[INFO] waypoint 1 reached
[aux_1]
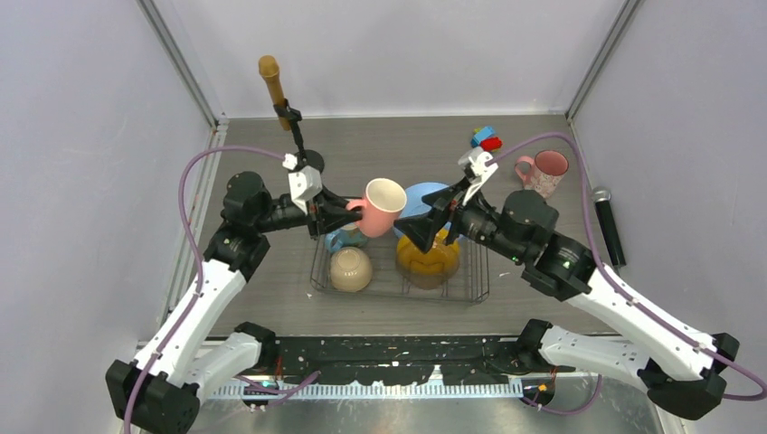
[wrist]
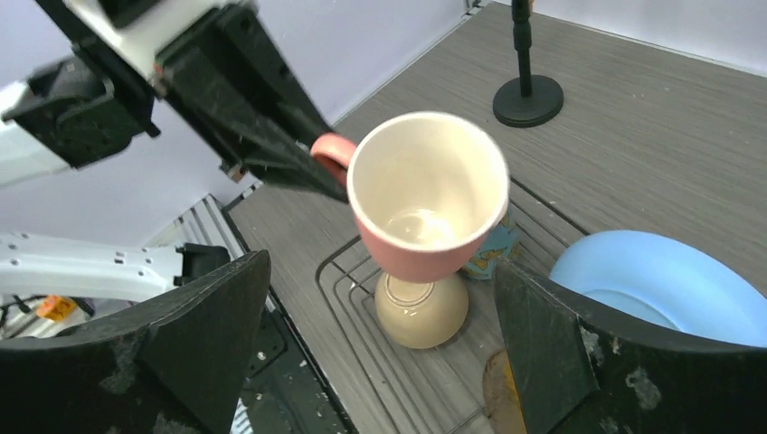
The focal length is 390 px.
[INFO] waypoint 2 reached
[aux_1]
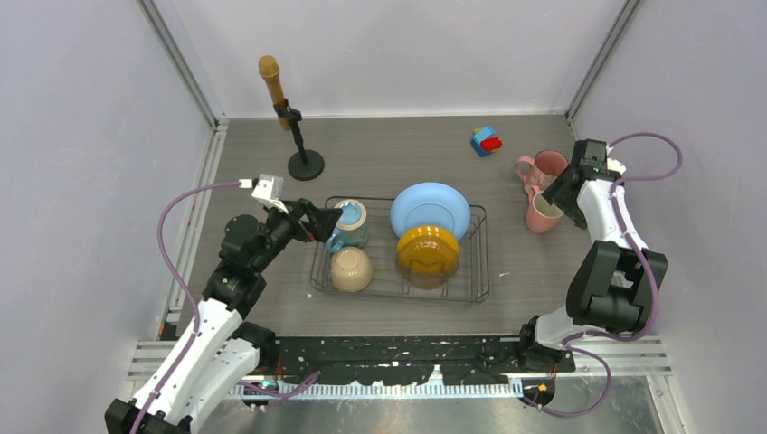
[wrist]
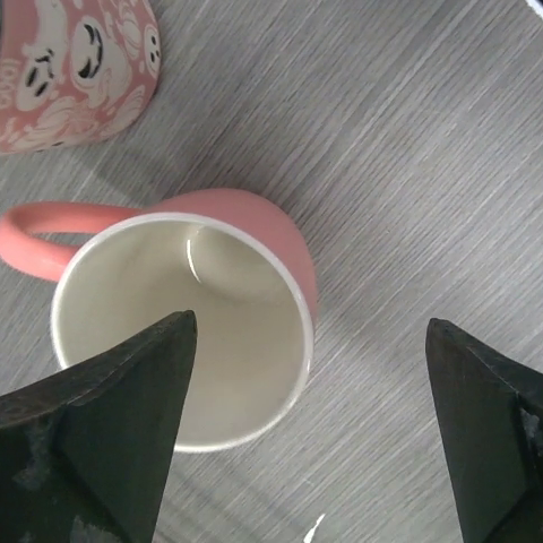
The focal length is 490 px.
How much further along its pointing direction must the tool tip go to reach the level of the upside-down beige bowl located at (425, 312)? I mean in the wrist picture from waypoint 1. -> The approach-axis offset between the TCP and the upside-down beige bowl located at (425, 312) is 4.3in.
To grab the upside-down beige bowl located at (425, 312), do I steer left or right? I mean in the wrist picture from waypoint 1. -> The lateral correction needed for the upside-down beige bowl located at (425, 312) is to the right.
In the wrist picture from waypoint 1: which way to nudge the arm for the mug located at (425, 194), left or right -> Compared with the jaws, the mug located at (425, 194) is off to the right.
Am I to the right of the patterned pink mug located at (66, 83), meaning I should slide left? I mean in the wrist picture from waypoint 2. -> yes
